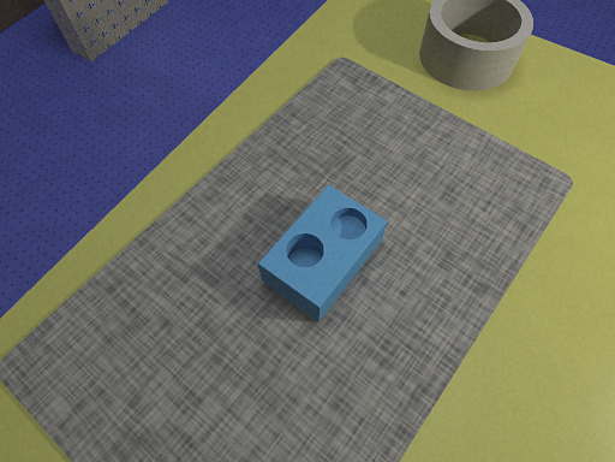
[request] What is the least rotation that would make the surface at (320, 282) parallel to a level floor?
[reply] 0 degrees
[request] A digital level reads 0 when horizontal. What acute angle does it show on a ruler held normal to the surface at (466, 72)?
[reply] 0 degrees
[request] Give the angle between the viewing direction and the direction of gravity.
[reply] 29 degrees
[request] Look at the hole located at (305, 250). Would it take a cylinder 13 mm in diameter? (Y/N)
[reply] Y
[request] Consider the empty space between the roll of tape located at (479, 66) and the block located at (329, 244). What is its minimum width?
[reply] 190 mm
